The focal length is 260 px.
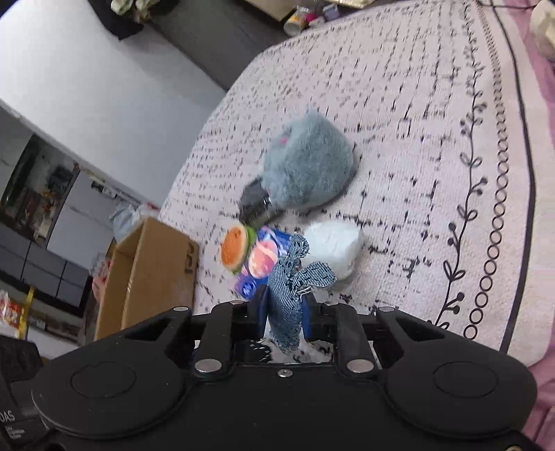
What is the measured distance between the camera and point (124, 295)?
372 millimetres

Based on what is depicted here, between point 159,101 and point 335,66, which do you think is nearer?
point 335,66

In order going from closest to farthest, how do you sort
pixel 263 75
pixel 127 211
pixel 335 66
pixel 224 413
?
pixel 224 413, pixel 335 66, pixel 263 75, pixel 127 211

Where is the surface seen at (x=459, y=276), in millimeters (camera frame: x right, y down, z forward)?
(116, 32, 143)

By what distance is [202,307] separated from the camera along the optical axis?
1.029 feet

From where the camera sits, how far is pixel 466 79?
18.2 centimetres

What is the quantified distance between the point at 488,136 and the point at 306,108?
25.6 centimetres

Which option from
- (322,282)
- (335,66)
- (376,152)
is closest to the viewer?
(322,282)

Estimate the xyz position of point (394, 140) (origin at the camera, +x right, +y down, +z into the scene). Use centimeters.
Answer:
(10.0, -8.0, 21.1)

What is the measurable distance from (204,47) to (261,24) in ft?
2.689

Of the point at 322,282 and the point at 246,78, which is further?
the point at 246,78

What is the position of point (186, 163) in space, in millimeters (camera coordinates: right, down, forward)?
(-224, -148, 546)

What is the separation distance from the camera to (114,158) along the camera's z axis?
1150mm

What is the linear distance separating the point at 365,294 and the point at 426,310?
1.86 inches

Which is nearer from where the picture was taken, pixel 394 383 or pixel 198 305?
pixel 394 383

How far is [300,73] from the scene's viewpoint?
1.381 ft

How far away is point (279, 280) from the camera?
0.132 metres

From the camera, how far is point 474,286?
0.440 ft

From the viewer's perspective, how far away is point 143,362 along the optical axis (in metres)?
0.052

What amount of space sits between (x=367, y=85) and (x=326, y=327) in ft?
1.003

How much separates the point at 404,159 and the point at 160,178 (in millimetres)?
1458

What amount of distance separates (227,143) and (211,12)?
109.3 cm

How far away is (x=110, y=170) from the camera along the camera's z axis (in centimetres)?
114.5
